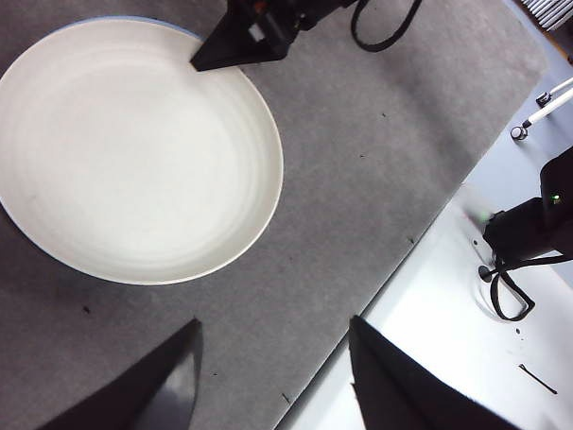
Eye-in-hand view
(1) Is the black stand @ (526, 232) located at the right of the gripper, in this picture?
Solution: Yep
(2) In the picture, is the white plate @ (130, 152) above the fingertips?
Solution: Yep
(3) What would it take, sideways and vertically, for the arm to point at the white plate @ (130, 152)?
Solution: 11.6 centimetres left and 0.8 centimetres up
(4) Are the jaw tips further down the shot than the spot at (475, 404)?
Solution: Nope
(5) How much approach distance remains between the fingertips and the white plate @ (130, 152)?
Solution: Roughly 23.1 centimetres
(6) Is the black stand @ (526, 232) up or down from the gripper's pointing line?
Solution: Down
